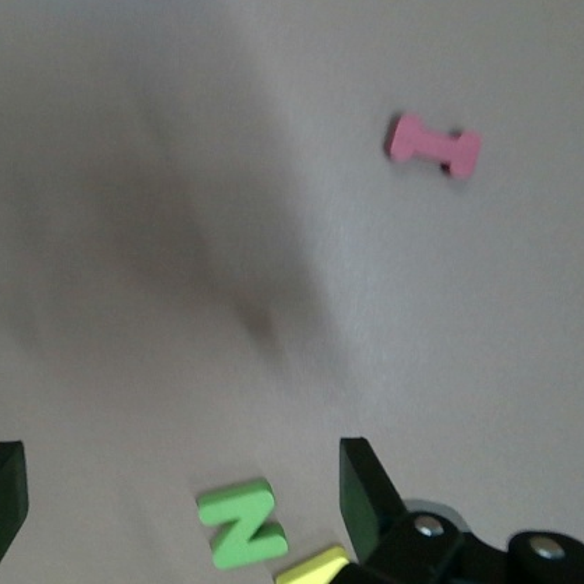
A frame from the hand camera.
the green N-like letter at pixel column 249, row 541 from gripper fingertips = 3 inches.
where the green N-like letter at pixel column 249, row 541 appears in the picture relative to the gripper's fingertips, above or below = Below.
